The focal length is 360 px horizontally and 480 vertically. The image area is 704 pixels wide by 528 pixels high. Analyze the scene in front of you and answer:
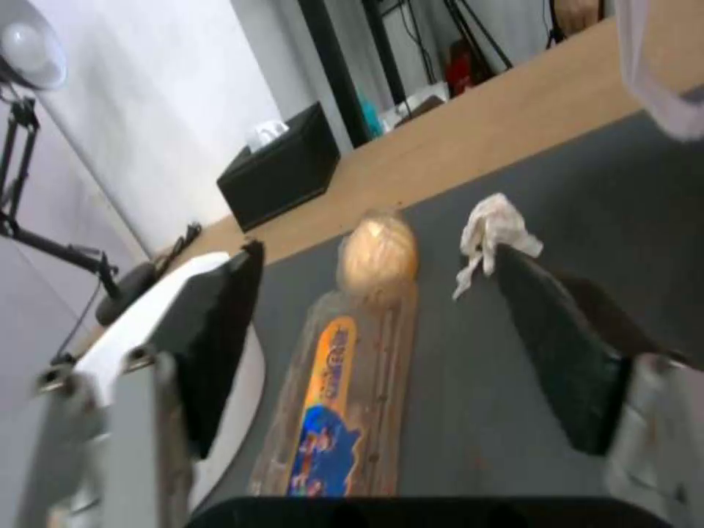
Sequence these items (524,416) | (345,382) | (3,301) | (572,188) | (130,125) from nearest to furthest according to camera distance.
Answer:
1. (524,416)
2. (345,382)
3. (572,188)
4. (130,125)
5. (3,301)

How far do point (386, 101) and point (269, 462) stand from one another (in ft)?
3.936

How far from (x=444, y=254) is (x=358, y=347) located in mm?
134

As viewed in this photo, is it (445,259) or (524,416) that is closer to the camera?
(524,416)

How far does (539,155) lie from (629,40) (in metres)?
0.237

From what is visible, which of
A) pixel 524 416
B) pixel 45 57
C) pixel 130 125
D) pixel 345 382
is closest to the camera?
pixel 524 416

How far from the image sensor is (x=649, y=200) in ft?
0.922

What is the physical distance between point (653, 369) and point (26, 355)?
55.11 inches

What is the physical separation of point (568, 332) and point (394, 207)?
15.54 inches

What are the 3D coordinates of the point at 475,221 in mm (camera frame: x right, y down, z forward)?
(103, -26, 302)

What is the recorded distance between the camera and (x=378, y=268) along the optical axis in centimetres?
33.6

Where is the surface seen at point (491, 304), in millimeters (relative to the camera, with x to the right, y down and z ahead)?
(114, 26, 292)

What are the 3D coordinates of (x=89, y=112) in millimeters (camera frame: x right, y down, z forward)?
(-621, -264, 828)

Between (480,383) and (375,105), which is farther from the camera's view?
(375,105)

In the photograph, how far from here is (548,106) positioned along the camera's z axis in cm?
45.3

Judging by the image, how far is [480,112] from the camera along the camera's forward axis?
21.26 inches

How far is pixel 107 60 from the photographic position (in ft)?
2.487

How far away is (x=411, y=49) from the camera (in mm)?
1749

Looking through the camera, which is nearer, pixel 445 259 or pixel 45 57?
pixel 445 259

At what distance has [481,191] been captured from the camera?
1.315ft

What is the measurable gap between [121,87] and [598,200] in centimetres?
90.2

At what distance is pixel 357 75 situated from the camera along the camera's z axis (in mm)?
1073

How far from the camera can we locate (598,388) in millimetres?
82
